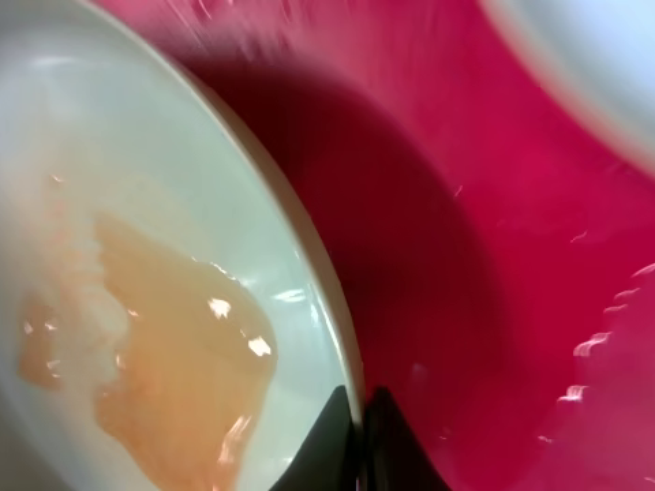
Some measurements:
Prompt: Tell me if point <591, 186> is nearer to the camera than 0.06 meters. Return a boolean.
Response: False

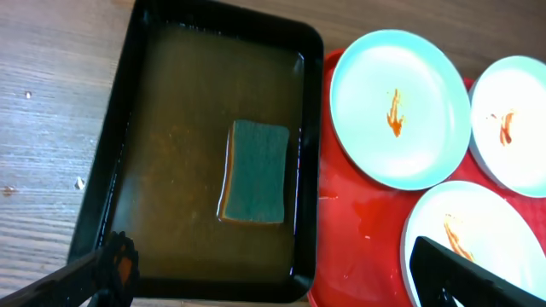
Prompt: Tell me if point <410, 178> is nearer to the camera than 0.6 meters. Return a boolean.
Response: True

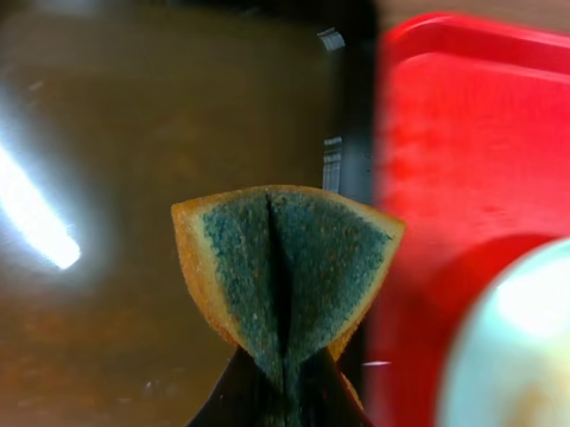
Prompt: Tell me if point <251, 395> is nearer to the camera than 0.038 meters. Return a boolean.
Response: False

